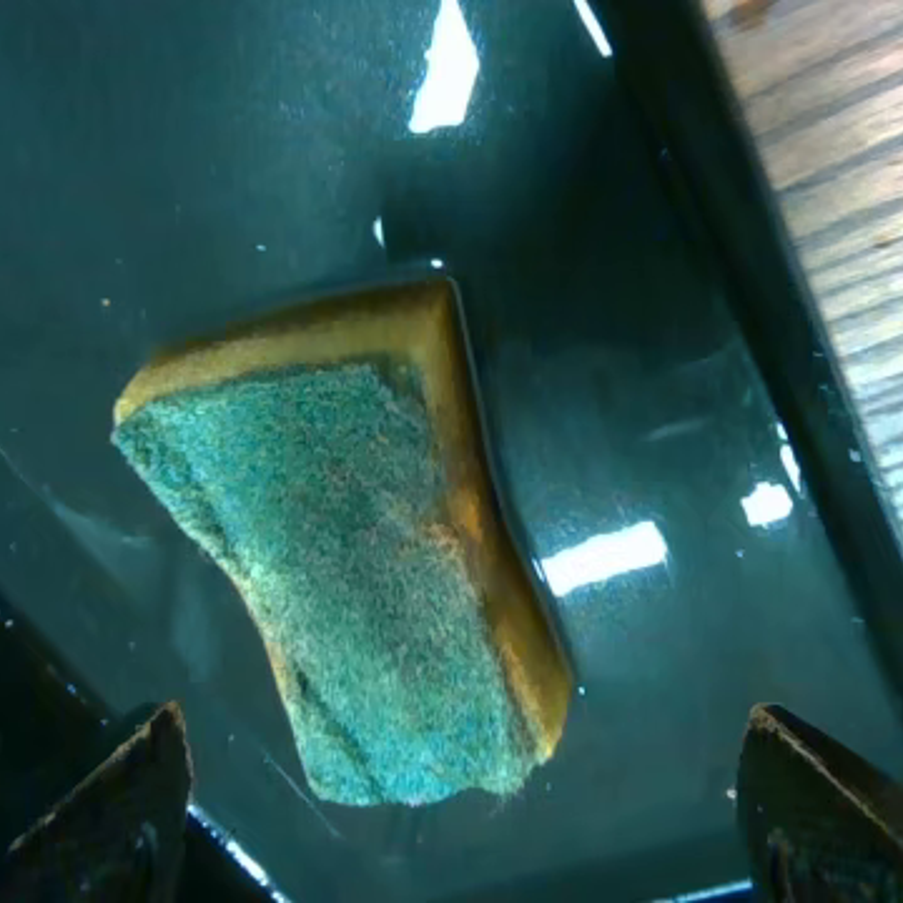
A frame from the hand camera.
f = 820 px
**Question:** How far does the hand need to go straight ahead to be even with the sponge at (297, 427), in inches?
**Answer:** 1.8 inches

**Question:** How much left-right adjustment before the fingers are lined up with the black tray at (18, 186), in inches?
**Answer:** left by 3.0 inches

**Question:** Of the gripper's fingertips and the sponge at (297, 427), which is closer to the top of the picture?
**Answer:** the sponge at (297, 427)

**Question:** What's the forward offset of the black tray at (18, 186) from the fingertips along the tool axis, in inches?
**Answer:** 2.8 inches

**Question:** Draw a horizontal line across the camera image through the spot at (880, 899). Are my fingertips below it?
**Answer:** no

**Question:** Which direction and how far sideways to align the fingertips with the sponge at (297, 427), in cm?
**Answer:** left by 2.6 centimeters

